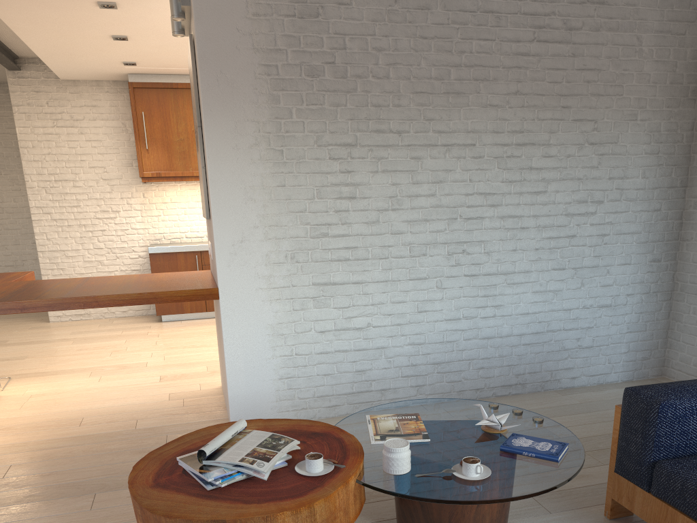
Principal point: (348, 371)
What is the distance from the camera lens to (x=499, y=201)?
12.7ft

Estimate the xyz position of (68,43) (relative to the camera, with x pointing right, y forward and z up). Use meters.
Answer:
(-2.51, 5.32, 2.95)

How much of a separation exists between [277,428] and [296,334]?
1.24 m

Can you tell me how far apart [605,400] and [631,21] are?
2.46 m

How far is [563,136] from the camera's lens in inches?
153

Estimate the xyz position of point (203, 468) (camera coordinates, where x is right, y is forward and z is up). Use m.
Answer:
(-0.52, 2.15, -0.35)

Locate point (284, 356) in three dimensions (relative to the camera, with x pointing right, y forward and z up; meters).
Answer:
(-0.41, 3.79, 0.10)

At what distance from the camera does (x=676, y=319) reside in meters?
4.45

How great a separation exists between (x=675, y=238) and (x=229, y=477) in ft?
12.5

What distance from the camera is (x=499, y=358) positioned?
4.20 metres

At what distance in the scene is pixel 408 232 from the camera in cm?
378

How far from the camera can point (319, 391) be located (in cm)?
391

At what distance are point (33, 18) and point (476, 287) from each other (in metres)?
3.99

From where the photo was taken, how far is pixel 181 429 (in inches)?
152

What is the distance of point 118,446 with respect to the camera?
362 cm

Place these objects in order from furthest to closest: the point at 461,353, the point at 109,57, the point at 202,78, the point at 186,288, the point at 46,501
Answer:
the point at 109,57 > the point at 461,353 > the point at 186,288 > the point at 202,78 > the point at 46,501

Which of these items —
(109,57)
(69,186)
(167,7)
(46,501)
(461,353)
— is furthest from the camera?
(69,186)

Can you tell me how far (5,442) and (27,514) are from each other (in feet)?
3.63

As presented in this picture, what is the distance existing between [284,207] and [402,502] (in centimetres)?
194

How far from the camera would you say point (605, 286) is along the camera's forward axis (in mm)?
4271

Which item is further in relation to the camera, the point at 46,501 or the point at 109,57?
the point at 109,57

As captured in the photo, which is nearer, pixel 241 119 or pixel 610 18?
pixel 241 119

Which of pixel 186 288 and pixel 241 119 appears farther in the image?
pixel 186 288
